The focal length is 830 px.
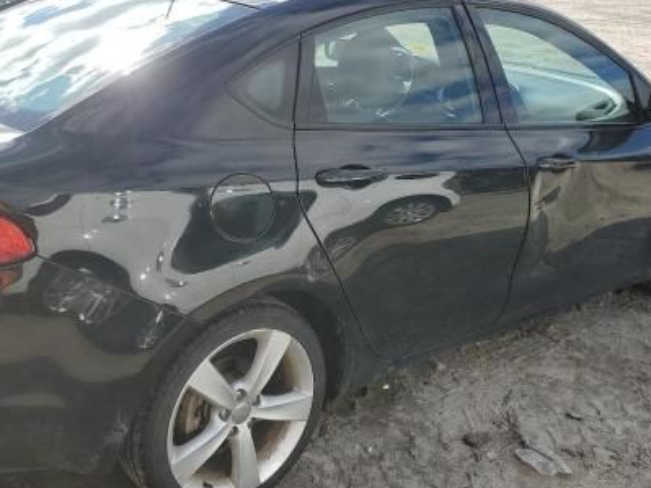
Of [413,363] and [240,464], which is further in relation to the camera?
[413,363]

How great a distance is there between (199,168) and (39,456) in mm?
841

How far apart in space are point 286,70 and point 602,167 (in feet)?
5.12

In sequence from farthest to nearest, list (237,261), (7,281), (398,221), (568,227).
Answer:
(568,227), (398,221), (237,261), (7,281)

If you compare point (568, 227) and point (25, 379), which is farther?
point (568, 227)

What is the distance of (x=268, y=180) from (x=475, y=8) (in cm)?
125

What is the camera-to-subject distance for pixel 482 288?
3021 mm

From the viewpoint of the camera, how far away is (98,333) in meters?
1.99

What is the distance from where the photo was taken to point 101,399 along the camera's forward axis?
6.74 ft

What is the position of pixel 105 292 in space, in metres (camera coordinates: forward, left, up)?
(1.98, 0.54, -0.12)

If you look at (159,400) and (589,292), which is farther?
(589,292)

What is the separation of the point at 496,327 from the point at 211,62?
157 cm

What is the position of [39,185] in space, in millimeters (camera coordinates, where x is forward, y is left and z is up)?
(1911, 677, 139)

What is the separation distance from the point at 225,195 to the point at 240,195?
45 mm

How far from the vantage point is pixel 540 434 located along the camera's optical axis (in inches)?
122

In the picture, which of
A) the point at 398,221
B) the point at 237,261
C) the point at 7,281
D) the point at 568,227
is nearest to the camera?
the point at 7,281

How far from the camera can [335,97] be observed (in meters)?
2.56

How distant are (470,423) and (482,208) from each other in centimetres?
82

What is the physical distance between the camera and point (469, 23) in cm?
301

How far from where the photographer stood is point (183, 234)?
210 cm

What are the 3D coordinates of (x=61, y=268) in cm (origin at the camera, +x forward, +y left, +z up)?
(191, 63, -6)

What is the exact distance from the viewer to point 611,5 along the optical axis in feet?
77.0

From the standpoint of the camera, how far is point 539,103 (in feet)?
10.8
